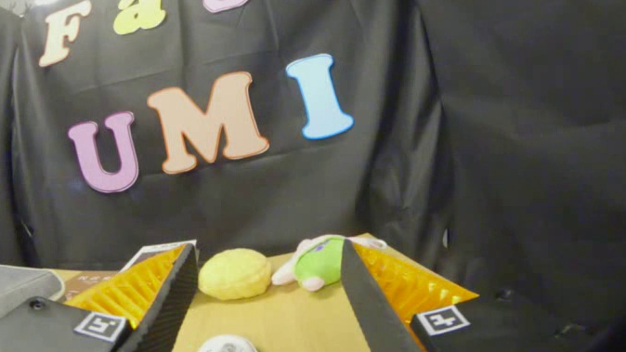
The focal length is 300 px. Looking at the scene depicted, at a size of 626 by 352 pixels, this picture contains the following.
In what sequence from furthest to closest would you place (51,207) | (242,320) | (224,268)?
(51,207) > (224,268) > (242,320)

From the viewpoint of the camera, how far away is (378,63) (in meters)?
1.04

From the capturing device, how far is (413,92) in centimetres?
107.1

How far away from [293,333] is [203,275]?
0.878ft

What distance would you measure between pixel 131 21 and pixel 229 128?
0.71 metres

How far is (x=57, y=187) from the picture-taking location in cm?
94.0

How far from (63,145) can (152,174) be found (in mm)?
457

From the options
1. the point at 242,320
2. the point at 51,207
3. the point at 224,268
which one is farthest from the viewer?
the point at 51,207

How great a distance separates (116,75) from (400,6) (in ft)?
4.00

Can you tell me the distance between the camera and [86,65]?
0.95 m

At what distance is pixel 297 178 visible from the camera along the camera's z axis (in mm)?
1065

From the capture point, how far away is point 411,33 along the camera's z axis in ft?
3.51

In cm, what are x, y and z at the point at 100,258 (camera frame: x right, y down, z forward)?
(-83.0, 43.1, 98.4)

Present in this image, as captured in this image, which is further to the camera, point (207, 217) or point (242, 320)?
point (207, 217)

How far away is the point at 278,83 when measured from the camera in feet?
3.47

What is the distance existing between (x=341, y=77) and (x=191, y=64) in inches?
22.56

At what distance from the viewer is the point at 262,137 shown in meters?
1.06

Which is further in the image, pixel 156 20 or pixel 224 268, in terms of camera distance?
pixel 156 20

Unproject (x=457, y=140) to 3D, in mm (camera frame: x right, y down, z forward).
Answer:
(545, -130, 1050)

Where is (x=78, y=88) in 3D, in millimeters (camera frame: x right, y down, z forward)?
(-978, -383, 950)

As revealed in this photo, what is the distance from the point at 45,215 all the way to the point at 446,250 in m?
1.65

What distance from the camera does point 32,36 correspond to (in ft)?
2.81
